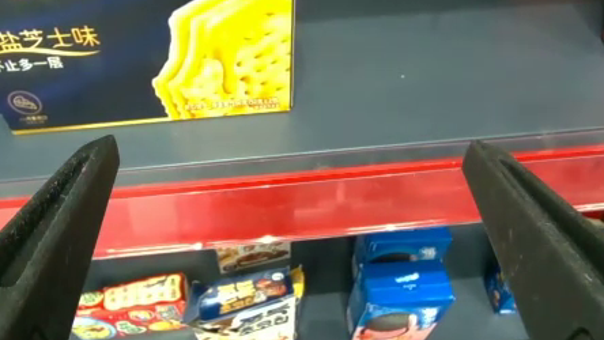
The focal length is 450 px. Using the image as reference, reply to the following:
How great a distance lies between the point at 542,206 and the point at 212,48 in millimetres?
159

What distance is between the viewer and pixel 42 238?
0.268 feet

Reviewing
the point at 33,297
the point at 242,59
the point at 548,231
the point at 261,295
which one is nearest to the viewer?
the point at 33,297

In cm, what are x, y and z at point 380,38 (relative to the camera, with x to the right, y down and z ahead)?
(5.0, -8.7, 30.1)

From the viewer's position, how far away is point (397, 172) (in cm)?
23.9

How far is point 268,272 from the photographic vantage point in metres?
0.46

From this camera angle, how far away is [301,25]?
306 mm

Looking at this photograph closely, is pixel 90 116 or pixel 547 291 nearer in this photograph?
pixel 547 291

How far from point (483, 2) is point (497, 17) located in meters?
0.02

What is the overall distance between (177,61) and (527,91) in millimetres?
203

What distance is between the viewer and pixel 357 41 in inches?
11.72

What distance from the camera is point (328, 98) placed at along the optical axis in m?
0.26

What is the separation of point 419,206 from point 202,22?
14.9cm

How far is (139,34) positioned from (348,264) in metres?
0.49

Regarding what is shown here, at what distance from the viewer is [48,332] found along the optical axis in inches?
3.02

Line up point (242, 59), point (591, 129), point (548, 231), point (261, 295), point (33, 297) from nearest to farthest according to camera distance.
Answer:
1. point (33, 297)
2. point (548, 231)
3. point (242, 59)
4. point (591, 129)
5. point (261, 295)

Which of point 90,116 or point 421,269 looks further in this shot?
point 421,269

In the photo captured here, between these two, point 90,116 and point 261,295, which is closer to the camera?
point 90,116

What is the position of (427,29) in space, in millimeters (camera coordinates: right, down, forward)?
(83, -95, 310)

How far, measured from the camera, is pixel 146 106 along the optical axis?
230mm

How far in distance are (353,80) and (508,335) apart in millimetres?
479

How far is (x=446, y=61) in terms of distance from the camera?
29.0 cm

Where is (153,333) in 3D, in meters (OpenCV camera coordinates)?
(-0.191, 0.210, 0.546)
